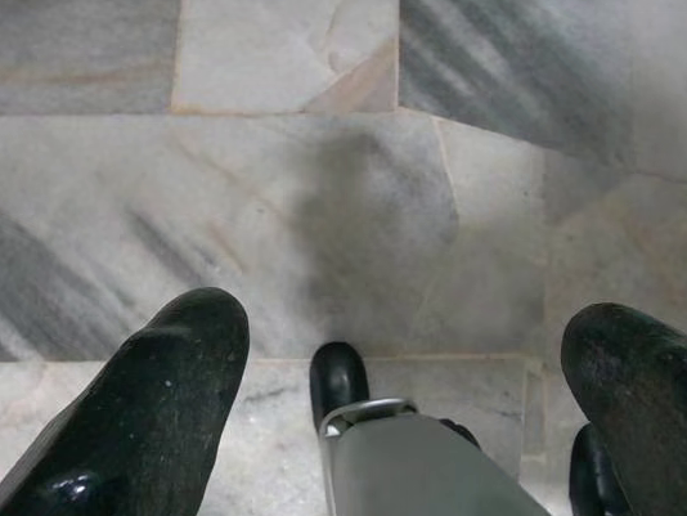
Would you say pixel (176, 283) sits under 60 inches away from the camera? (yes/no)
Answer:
yes
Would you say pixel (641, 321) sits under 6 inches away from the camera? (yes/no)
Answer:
yes
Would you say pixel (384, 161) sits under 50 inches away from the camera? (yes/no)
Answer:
yes
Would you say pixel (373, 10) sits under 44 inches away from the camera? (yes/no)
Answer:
yes
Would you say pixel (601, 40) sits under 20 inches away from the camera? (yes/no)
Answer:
no
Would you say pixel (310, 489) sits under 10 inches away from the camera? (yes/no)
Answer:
no
